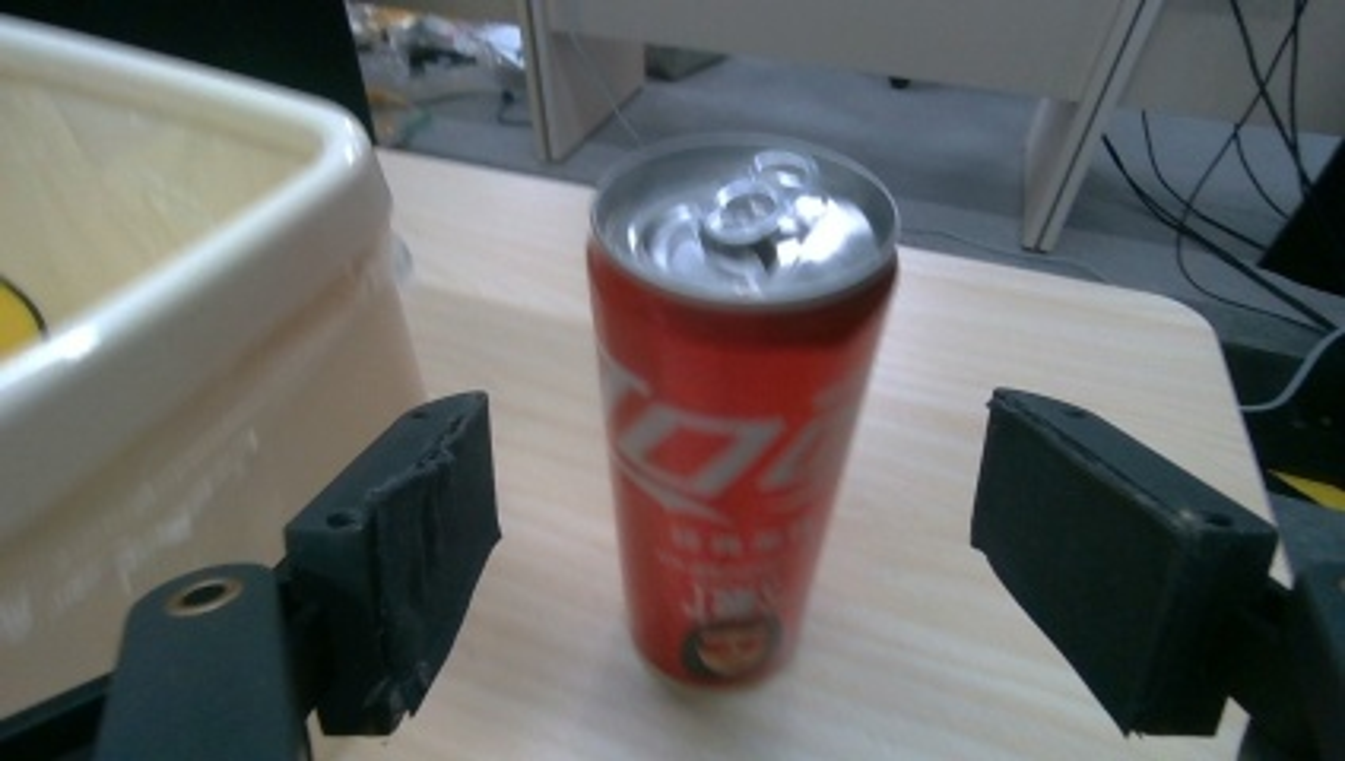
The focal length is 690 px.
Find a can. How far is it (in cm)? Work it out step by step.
Location: (743, 223)
Edges: (604, 410), (858, 410)
Span in pixels = 858 - 604 = 254 px
True span ≈ 4.9 cm
Depth = focal length * true span / span in pixels = 690 * 4.9 / 254 = 13.3 cm
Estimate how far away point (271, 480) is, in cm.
13.1
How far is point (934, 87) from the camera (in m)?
2.112
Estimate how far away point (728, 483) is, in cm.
13.1
